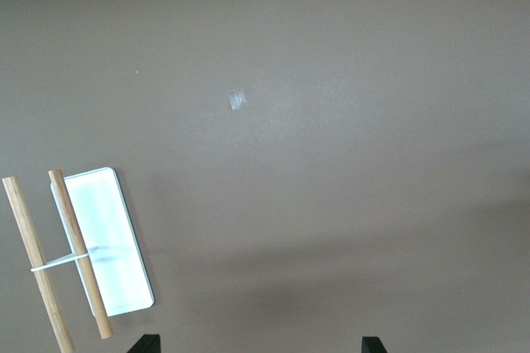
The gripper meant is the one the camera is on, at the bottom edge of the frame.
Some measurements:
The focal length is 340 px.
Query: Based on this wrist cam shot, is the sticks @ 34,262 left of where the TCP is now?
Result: Yes.
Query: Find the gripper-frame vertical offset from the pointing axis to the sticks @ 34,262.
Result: The up/down move of the end effector in its own frame that lines it up with the sticks @ 34,262 is 2.4 cm down.
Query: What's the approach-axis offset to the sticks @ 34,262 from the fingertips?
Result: Along the gripper's pointing direction, the sticks @ 34,262 lies ahead of the fingertips by 26.9 cm.
